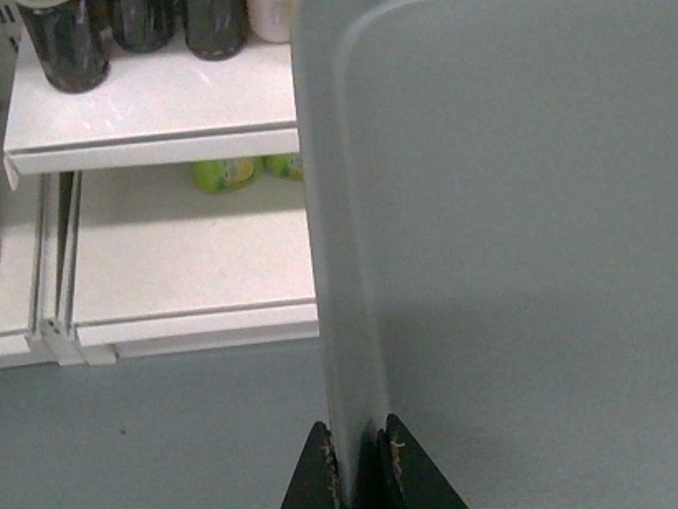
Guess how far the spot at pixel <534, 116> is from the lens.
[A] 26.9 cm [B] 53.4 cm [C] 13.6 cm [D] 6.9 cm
C
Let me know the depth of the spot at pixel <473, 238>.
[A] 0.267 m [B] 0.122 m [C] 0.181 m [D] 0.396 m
B
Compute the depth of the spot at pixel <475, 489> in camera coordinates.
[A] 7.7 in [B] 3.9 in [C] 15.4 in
B
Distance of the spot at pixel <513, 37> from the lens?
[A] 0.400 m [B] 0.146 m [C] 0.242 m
B
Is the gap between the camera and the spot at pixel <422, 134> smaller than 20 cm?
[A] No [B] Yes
B
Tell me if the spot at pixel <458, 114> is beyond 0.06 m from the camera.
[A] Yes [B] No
A
